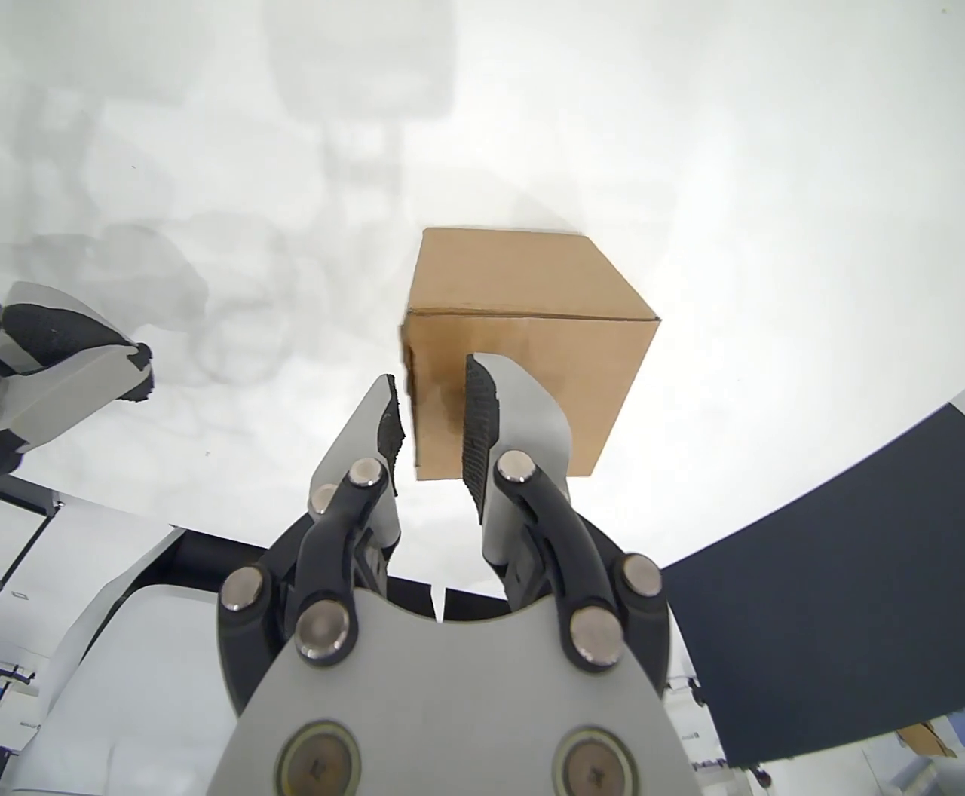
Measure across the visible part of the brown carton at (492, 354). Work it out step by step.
Actual size ≈ 8.4 cm
Edges: (404, 354), (644, 354)
Apparent size = 644 - 404 = 240 px
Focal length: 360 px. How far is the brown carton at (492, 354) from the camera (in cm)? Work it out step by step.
Distance = focal length × actual size / apparent size = 360 × 8.4 / 240 = 12.6 cm
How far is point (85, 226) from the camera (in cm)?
16.7
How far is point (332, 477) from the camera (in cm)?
9.0
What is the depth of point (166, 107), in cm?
13.9
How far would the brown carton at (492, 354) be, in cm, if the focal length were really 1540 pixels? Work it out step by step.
Distance = focal length × actual size / apparent size = 1540 × 8.4 / 240 = 53.9 cm
